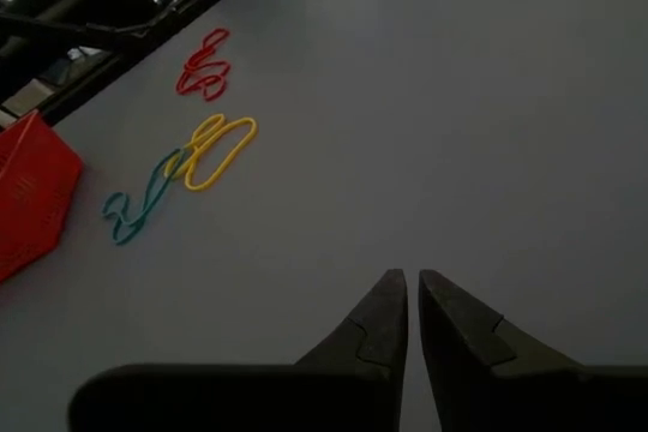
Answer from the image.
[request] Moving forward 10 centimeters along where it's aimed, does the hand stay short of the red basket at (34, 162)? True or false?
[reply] True
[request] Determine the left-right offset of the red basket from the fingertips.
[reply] 30.3 centimeters to the left
